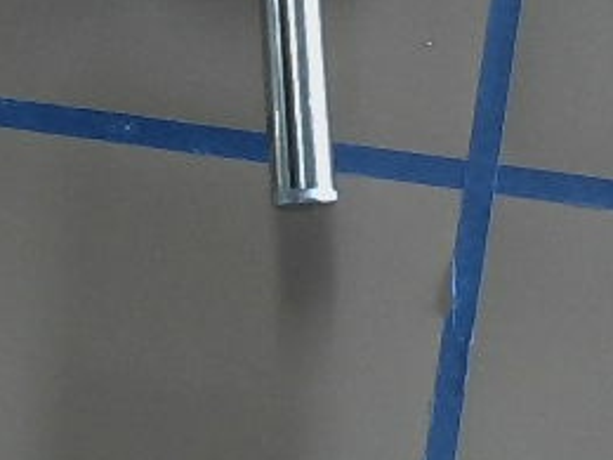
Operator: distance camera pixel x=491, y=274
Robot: 0.355 m
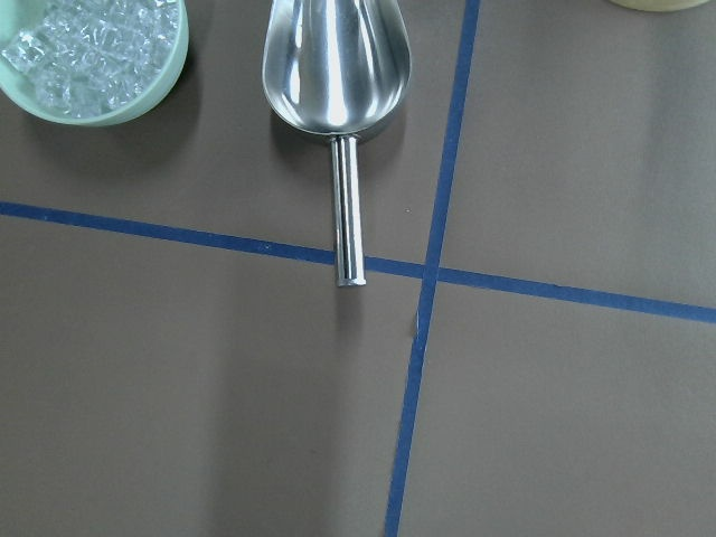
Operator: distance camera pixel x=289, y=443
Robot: 0.368 m
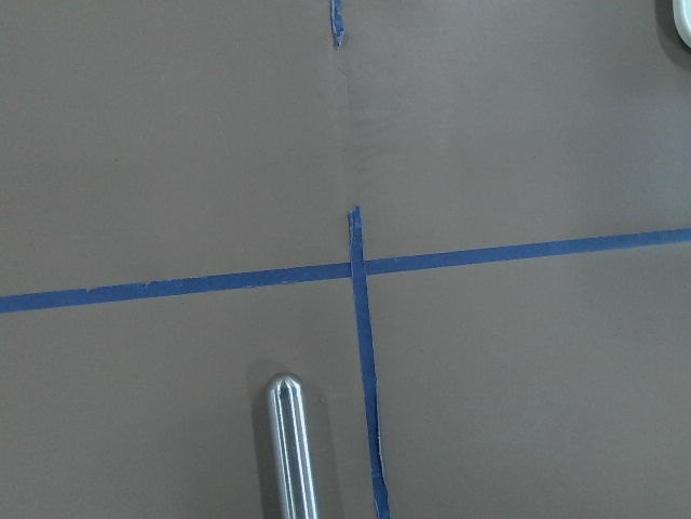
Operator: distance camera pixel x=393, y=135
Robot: 0.335 m
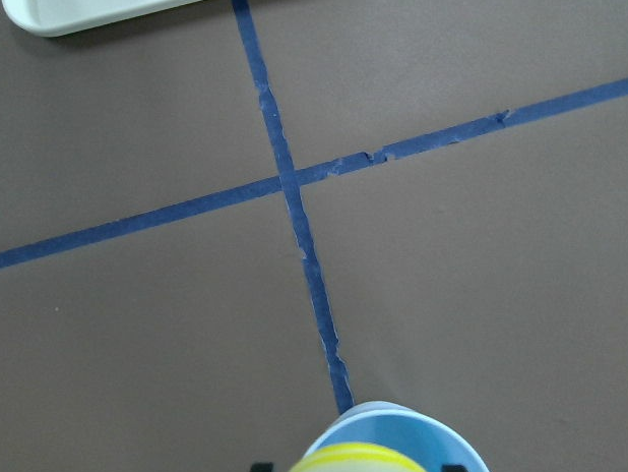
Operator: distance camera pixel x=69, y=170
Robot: 0.291 m
